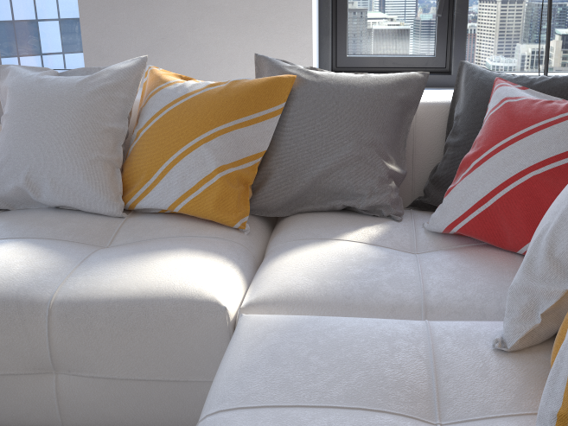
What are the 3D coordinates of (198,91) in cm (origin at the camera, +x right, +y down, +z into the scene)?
(-25, -36, 229)

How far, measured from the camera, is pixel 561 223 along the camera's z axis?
138 cm

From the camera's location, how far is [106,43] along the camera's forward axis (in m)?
3.40

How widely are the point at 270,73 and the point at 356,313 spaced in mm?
980

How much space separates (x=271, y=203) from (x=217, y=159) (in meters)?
0.21

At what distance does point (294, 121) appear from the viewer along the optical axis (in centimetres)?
225

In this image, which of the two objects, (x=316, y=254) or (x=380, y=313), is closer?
(x=380, y=313)

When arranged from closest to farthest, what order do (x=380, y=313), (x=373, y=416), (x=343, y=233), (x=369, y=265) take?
(x=373, y=416) → (x=380, y=313) → (x=369, y=265) → (x=343, y=233)

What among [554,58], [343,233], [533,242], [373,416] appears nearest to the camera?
[373,416]

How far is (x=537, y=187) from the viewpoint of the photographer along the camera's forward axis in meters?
1.82

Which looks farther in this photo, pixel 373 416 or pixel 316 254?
pixel 316 254

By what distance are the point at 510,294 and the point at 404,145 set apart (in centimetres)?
97

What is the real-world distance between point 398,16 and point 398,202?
1700mm

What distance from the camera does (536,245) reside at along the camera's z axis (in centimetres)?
142

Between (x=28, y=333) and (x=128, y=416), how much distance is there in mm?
295

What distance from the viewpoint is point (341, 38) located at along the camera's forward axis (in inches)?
145

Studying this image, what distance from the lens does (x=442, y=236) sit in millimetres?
2062

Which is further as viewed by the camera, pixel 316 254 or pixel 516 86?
pixel 516 86

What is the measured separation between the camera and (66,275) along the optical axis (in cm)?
185

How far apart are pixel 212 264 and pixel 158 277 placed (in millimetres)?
145

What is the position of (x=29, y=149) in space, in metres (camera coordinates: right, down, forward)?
(-0.74, -0.19, 2.30)

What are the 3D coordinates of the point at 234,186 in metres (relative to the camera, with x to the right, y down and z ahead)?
(-0.14, -0.07, 2.18)

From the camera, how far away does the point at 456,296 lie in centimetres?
167
